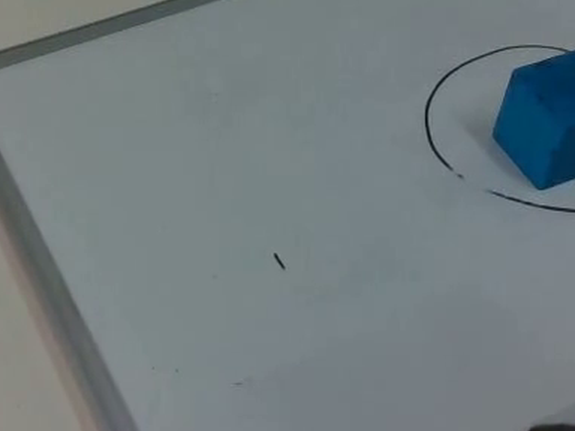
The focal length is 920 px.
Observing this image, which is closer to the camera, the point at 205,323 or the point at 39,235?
the point at 205,323

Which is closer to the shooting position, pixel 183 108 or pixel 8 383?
pixel 8 383

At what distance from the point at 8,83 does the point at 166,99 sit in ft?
0.341

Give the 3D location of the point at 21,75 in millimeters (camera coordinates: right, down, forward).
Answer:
(-171, -90, 585)

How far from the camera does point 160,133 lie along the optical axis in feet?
1.807

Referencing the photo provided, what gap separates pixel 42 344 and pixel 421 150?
245mm

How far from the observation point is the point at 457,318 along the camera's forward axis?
1.529 ft

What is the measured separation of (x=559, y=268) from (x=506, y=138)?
3.34 inches

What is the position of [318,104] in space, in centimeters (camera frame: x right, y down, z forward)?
(1.9, -6.9, 57.3)

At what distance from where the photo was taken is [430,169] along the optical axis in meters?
0.536

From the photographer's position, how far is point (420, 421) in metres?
0.425

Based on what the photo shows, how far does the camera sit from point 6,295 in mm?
466

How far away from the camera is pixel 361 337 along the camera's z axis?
0.455 meters

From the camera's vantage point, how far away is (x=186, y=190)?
1.705 feet

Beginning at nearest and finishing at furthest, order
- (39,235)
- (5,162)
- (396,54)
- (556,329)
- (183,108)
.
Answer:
(556,329) → (39,235) → (5,162) → (183,108) → (396,54)

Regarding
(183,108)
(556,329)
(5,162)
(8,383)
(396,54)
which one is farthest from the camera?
(396,54)

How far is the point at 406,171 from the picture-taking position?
534 mm

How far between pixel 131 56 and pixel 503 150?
0.244 metres

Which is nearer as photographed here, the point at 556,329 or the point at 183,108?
the point at 556,329

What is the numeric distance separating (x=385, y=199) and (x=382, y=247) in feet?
0.116

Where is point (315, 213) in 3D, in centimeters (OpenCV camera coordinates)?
(1.5, -0.1, 51.1)

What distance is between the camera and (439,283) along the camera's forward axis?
480mm

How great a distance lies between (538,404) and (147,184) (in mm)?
239
